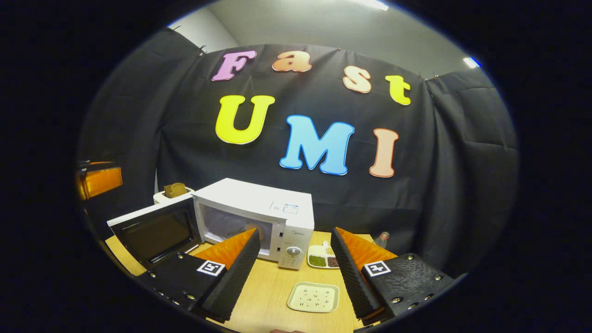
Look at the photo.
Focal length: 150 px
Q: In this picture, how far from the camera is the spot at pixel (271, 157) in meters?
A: 0.707 m
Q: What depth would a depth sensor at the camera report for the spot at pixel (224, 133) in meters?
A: 0.689 m
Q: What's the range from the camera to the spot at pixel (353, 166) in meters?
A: 0.696 m
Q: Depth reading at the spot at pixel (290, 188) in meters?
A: 0.715 m
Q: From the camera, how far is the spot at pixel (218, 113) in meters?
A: 0.677 m
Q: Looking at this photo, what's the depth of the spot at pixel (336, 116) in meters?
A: 0.684 m
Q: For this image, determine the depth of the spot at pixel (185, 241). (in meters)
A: 0.347 m
